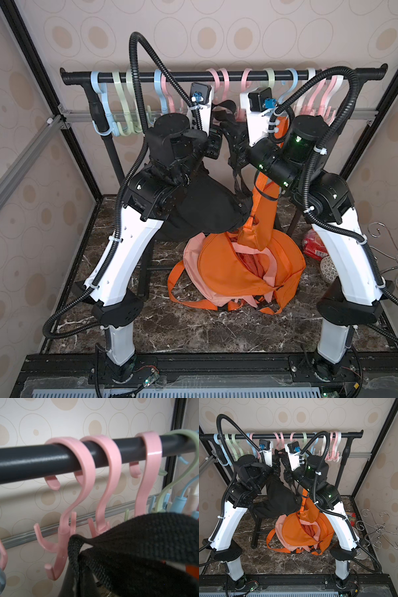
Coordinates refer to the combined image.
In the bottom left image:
Tell me the distance from the viewpoint to the spot at (x=31, y=426). Use cm. Just the number. 32.9
For this image, determine the depth of the spot at (x=68, y=407). Use cm. Just the number. 37.2
Which lies at the greater depth: the spot at (x=2, y=417) or the spot at (x=79, y=430)? spot at (x=79, y=430)
How far is the spot at (x=142, y=437) away from the spot at (x=68, y=407), in cm? Just the number. 40.5
